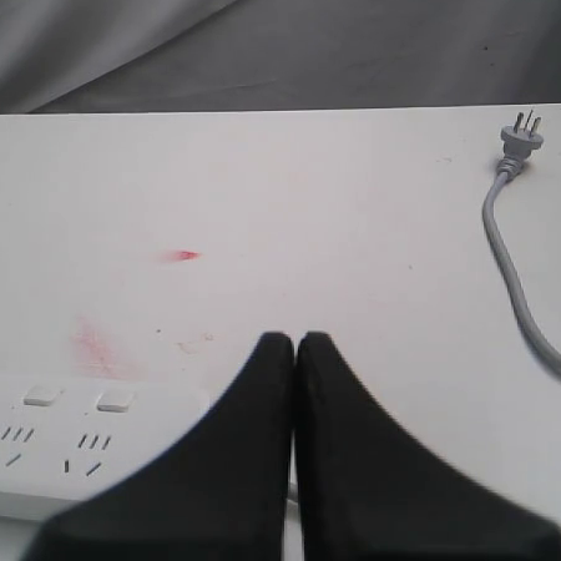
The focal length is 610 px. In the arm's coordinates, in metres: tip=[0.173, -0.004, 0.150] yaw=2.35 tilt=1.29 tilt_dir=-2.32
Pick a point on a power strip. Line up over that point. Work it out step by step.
Power strip: pixel (15, 441)
Going straight down, the gripper lands: below the image
Gap right in the image ≈ -0.153 m
Gap up in the image ≈ 0.110 m
Image right, in the arm's axes = (cos(yaw), sin(yaw)) = (cos(2.35), sin(2.35)) = (-0.703, 0.711)
Image up, in the arm's axes = (-sin(yaw), cos(yaw)) = (-0.711, -0.703)
Move = gap right × image right + gap up × image up = -0.153 × (-0.703, 0.711) + 0.110 × (-0.711, -0.703) = (0.029, -0.186) m
Target = tip + move = (0.173, -0.004) + (0.029, -0.186) = (0.202, -0.190) m
Length of the move = √(0.029² + (-0.186)²) = 0.188 m
Lined up before the move (within 0.02 m)? 0.188 ≥ 0.02, so no
